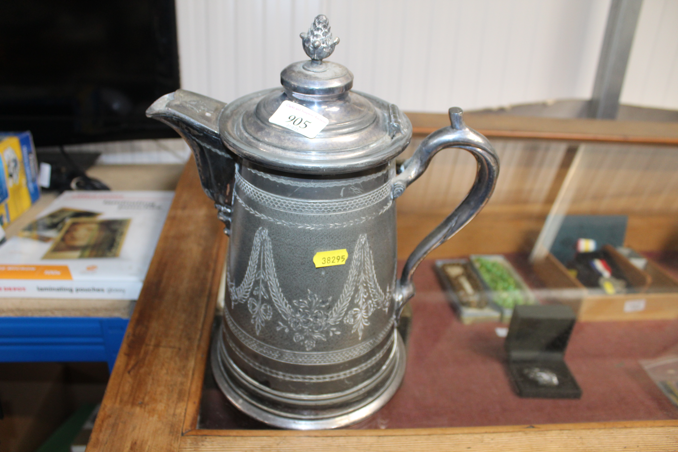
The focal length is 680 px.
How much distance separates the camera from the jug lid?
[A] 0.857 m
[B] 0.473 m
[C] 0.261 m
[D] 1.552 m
B
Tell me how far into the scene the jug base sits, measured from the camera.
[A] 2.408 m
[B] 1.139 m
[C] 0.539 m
C
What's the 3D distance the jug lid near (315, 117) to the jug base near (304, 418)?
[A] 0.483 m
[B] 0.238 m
B
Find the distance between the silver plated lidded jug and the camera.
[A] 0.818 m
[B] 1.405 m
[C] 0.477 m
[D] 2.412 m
C
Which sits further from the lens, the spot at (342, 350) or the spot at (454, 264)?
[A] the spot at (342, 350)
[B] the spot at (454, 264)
B
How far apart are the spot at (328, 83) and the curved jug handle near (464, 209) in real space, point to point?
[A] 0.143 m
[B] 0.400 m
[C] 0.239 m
A
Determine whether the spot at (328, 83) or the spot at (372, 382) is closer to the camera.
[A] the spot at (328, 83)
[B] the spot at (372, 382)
A
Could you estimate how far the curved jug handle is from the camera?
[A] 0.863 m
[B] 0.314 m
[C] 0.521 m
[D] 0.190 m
C
